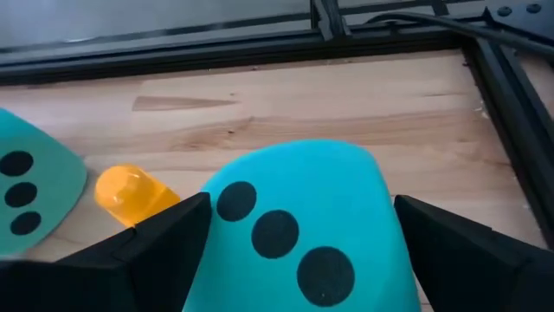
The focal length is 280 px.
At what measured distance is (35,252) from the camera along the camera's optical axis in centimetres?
20.1

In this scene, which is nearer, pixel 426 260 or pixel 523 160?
pixel 426 260

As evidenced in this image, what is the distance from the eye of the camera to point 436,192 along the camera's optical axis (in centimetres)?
18.1

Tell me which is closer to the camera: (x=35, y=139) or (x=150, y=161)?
(x=35, y=139)

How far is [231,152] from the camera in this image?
0.221 meters

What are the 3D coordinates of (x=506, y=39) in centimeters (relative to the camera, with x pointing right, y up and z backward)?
(16.8, 8.6, -20.4)

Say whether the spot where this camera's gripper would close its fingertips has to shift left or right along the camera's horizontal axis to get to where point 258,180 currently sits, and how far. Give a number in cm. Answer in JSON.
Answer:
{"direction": "left", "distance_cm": 1.8}

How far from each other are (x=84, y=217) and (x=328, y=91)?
21.7 centimetres

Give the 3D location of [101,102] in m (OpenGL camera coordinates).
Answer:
(-0.173, 0.054, -0.276)

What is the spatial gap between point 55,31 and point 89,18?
26.9 centimetres

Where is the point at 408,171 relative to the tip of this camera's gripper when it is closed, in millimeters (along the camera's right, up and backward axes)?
(79, 9, -83)

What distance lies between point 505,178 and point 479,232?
0.142m

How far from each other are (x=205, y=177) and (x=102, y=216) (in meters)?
0.082

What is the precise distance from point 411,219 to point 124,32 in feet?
7.923

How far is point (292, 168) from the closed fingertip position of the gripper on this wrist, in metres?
0.015

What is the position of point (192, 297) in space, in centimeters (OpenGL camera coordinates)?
(-2.8, -4.7, -9.4)

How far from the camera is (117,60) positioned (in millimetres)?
279

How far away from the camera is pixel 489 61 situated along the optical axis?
208 millimetres

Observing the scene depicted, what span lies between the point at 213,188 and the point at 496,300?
93 mm

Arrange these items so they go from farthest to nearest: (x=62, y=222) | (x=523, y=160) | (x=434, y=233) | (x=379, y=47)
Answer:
1. (x=379, y=47)
2. (x=62, y=222)
3. (x=523, y=160)
4. (x=434, y=233)

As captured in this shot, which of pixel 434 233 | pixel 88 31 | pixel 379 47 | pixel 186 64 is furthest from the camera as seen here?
pixel 88 31

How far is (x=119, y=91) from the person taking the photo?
0.921 ft

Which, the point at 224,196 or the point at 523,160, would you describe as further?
the point at 523,160

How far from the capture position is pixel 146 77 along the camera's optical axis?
28.6 centimetres

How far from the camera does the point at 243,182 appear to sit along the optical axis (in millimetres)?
113

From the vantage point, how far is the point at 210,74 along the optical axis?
0.898 ft

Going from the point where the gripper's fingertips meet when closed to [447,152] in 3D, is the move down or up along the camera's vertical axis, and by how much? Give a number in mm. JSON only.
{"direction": "up", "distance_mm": 22}
